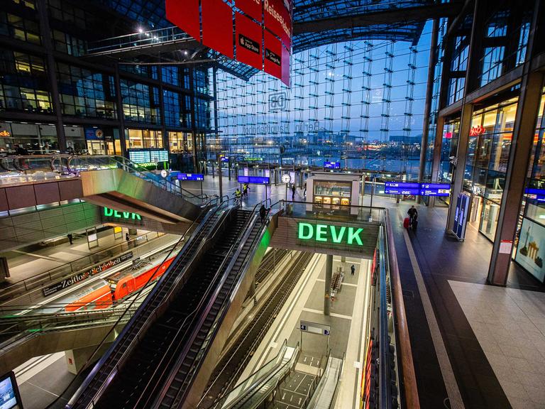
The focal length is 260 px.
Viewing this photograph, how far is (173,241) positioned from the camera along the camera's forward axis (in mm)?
18875

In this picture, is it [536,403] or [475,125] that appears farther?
[475,125]

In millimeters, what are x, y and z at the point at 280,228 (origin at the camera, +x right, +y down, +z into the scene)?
(383, 1117, 12242)

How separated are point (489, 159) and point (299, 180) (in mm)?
14778

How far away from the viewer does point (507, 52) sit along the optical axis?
30.9ft

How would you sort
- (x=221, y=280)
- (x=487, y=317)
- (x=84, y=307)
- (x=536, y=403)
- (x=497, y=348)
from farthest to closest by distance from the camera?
(x=84, y=307) > (x=221, y=280) > (x=487, y=317) > (x=497, y=348) > (x=536, y=403)

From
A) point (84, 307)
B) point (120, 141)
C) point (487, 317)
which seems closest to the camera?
point (487, 317)

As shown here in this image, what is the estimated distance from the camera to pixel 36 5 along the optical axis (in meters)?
16.2

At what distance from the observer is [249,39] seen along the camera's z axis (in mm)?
6945

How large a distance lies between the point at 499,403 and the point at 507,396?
28 centimetres

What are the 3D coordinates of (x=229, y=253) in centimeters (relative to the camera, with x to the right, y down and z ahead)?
(-169, 194, 1025)

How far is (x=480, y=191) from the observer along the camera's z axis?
14016mm

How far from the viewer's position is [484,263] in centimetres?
952

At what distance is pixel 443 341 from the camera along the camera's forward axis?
5.48 meters

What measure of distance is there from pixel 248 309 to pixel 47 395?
8342 millimetres

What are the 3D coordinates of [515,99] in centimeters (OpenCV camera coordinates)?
(1038, -447, 1113)

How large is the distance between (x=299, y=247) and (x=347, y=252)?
215cm

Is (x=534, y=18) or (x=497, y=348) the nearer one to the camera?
(x=497, y=348)

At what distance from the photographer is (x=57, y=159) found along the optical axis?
26.4ft

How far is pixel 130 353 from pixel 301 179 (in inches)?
780

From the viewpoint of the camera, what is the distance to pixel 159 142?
28.4 m

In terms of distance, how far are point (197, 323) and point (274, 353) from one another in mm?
5473

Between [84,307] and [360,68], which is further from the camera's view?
[360,68]
